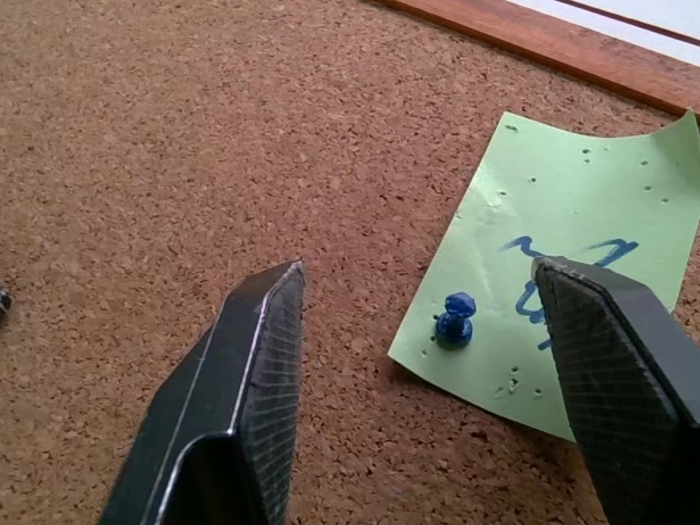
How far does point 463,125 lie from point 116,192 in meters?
0.10

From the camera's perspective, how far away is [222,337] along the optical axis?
7.4cm

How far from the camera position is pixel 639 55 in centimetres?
14.2

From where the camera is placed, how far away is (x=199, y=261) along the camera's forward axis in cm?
13.0

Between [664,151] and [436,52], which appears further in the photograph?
[436,52]

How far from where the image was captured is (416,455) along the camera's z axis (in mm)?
101

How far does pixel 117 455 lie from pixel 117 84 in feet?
0.39

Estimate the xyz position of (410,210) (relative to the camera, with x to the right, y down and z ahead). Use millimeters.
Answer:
(15, -13, 129)

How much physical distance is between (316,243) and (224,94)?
0.06m

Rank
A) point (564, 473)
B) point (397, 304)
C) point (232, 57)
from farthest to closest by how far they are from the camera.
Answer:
1. point (232, 57)
2. point (397, 304)
3. point (564, 473)

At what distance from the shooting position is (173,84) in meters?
0.17

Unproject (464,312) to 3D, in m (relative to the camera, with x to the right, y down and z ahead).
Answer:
(0.022, 0.010, 0.101)

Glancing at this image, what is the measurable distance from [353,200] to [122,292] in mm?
62

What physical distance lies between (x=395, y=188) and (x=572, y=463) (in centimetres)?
7.4

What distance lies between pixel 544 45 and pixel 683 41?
4.0cm

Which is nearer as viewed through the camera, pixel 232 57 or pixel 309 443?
pixel 309 443

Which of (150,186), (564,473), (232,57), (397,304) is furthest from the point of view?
(232,57)

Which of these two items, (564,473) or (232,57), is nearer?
(564,473)

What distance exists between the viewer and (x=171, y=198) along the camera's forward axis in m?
0.14

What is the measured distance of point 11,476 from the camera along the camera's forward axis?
109 millimetres

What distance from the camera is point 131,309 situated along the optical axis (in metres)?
0.13

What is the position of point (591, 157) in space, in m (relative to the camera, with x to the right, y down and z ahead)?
(0.061, -0.027, 0.129)

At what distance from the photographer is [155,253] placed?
0.436 ft
